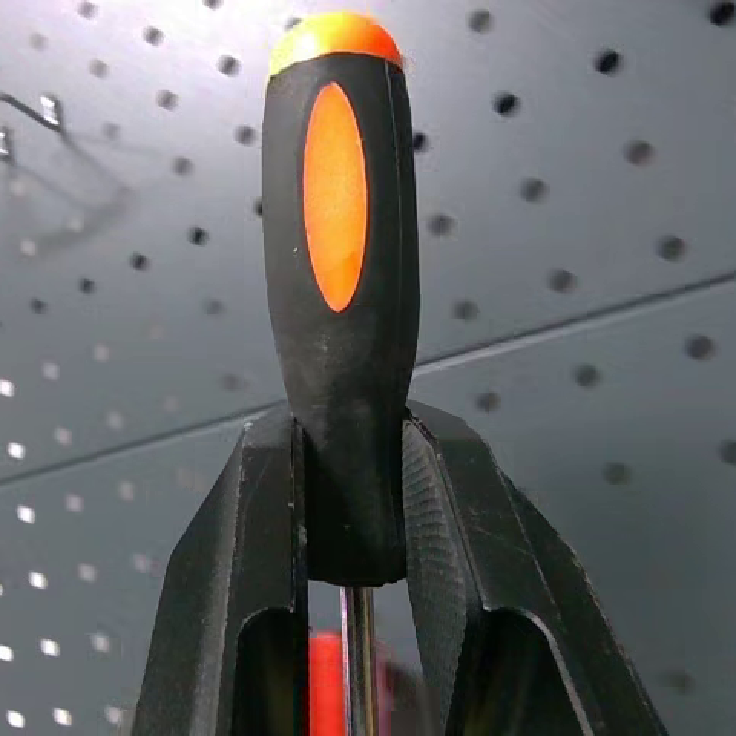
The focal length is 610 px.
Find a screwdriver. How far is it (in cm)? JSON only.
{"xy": [339, 177], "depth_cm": 8.5}
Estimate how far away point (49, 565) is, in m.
0.242
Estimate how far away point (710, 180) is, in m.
0.153
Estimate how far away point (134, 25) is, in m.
0.221
